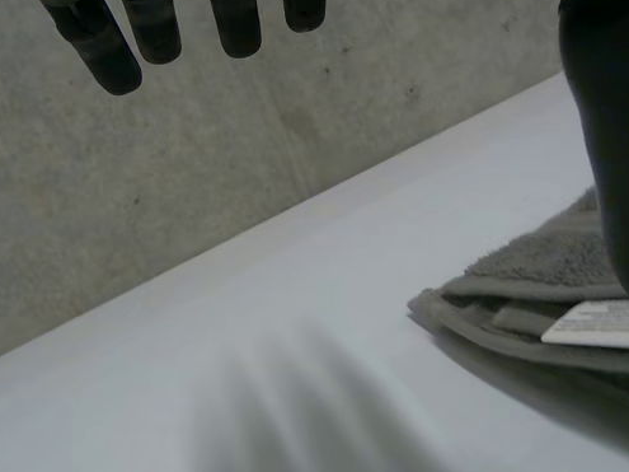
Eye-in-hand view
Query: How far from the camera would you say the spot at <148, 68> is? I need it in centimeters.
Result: 57.2 cm from the camera.
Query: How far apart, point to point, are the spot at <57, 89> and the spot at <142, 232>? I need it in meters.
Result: Roughly 0.185 m in a straight line.
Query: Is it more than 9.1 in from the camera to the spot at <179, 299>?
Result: Yes
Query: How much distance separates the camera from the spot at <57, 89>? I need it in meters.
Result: Somewhere near 0.547 m.
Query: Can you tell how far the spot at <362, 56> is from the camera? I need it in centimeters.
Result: 65.4 cm.
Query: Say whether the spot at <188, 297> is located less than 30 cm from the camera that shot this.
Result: No
